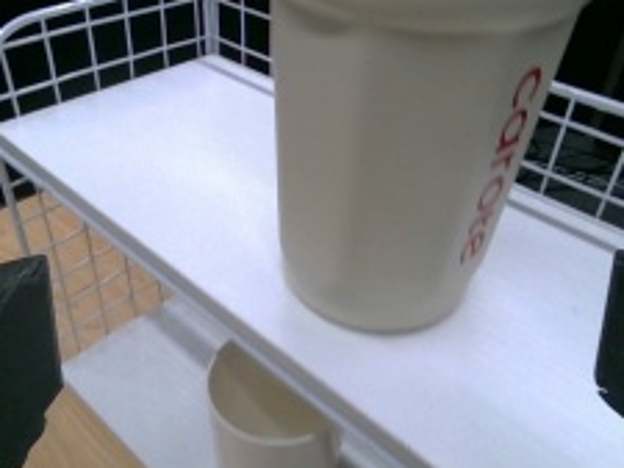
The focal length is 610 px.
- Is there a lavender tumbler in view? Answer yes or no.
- No.
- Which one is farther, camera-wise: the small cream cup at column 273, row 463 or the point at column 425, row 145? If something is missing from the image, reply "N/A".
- The small cream cup at column 273, row 463.
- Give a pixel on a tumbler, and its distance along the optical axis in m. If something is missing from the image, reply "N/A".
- column 411, row 150, 0.155 metres
